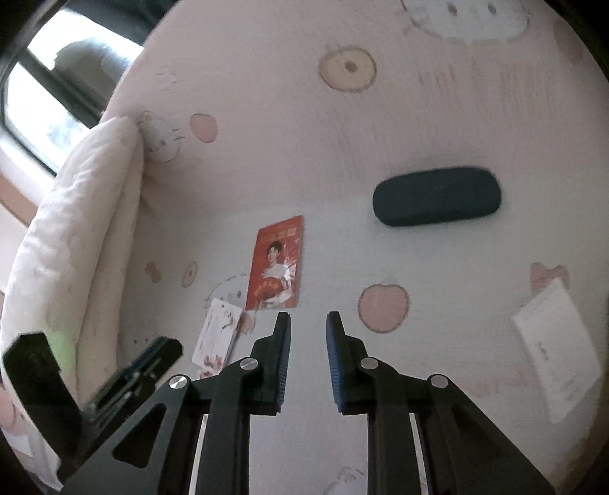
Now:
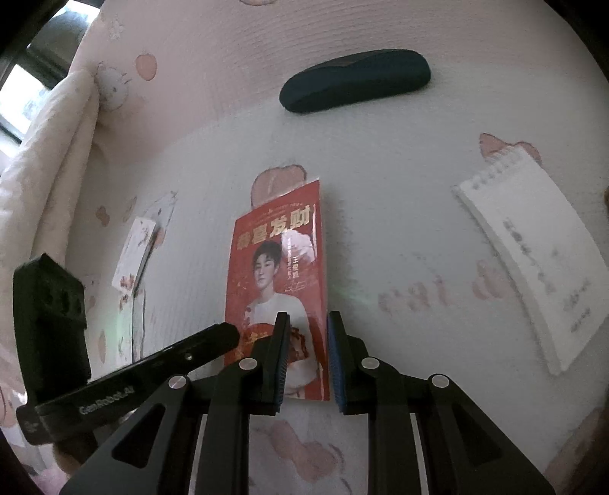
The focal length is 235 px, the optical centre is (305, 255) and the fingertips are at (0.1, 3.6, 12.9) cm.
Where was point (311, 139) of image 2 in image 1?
[405, 258]
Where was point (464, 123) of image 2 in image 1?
[521, 250]
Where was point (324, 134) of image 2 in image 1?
[416, 254]
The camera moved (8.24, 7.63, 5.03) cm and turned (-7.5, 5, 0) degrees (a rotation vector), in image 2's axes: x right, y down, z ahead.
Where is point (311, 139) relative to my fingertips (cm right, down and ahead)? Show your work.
Same point in image 1: (405, 258)
Lens distortion: too large to triangulate
Estimated depth ≈ 19.0 cm
Right of the camera ≈ 0.5 cm
Down from the camera ≈ -10.2 cm
From the fingertips = (right, down, depth) − fingertips = (0.5, -10.2, 19.0) − (0.1, 3.6, 12.9) = (0.4, -13.8, 6.1) cm
Between the fingers? no
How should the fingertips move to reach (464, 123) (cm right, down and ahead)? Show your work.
Same point in image 1: (521, 250)
Lens distortion: too large to triangulate
Estimated depth ≈ 12.7 cm
Right of the camera ≈ 12.1 cm
Down from the camera ≈ -10.1 cm
From the fingertips = (right, down, depth) − fingertips = (12.1, -10.1, 12.7) − (0.1, 3.6, 12.9) = (12.0, -13.7, -0.2) cm
Between the fingers? no
